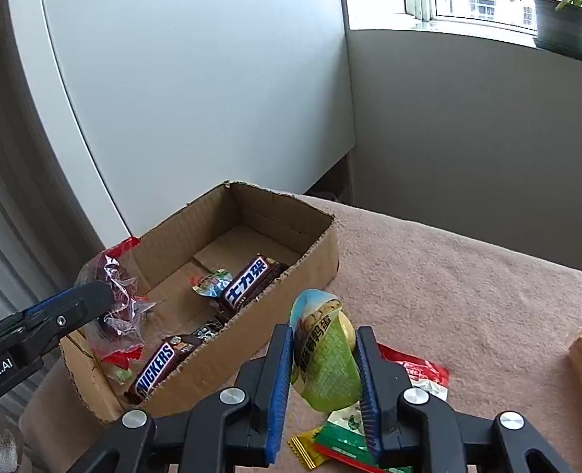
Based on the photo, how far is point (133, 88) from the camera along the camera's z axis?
0.324m

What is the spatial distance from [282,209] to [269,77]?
302 millimetres

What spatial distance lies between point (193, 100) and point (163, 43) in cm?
9.6

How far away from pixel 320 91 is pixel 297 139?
0.128 m

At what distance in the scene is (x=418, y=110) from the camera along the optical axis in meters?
0.673

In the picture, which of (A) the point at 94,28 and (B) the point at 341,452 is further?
(A) the point at 94,28

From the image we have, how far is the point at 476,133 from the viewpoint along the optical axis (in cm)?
61.5

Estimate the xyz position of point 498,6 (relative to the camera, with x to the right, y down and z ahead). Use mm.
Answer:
(820, -978, 862)

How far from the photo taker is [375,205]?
2.992ft

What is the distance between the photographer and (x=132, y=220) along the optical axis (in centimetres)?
37.5

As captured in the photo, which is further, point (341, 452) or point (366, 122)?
point (366, 122)

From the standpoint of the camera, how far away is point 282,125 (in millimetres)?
574

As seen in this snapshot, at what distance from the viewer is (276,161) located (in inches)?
23.27

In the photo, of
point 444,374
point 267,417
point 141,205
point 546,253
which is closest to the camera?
point 267,417

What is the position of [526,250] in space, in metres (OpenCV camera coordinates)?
(0.614, 0.029, 0.676)

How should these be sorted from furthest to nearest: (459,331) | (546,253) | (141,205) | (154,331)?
(546,253) > (141,205) > (154,331) > (459,331)

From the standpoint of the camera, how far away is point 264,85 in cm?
50.6

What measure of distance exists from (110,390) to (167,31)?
41.3cm

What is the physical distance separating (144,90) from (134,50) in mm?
54

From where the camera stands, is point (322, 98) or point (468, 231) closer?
point (322, 98)

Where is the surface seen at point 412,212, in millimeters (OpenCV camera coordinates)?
(335, -69, 849)

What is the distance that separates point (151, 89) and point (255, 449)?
40.2cm

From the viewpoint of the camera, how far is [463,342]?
229 mm
